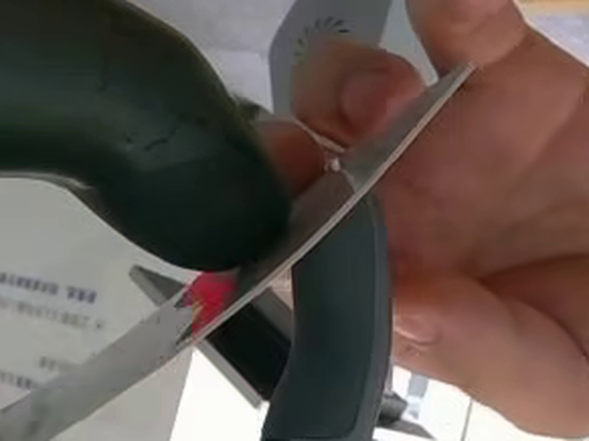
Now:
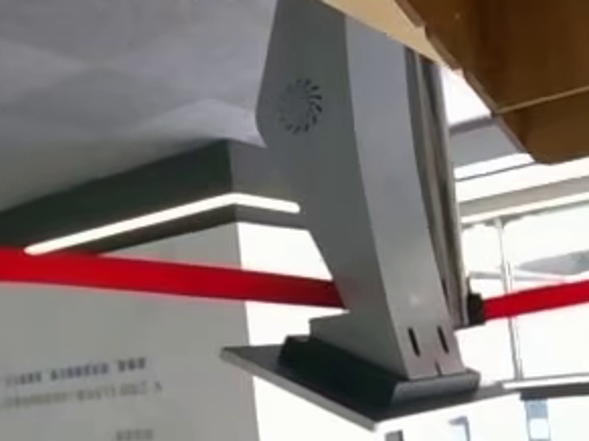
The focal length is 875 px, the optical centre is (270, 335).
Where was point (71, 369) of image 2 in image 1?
[22, 278]
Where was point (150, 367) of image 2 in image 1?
[98, 304]
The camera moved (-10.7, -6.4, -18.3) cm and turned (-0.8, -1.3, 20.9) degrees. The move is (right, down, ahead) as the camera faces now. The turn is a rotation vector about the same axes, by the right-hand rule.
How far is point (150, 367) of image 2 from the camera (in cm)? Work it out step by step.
Same point in image 1: (98, 304)
Lens distortion: small
Corrected for the turn = (98, 304) rotated by (0.8, 1.3, -20.9) degrees = (116, 352)
Parallax in x = 116 - 150 = -34 px
Pixels from centre = 116 - 270 = -154 px
Depth = (focal length × move right - pixels from centre × move ahead) / parallax = (875 × (-10.7) - (-154) × (-18.3)) / (-34) = (-9362.5 - 2818.2) / (-34) = -12180.7 / (-34) = 358.3 cm
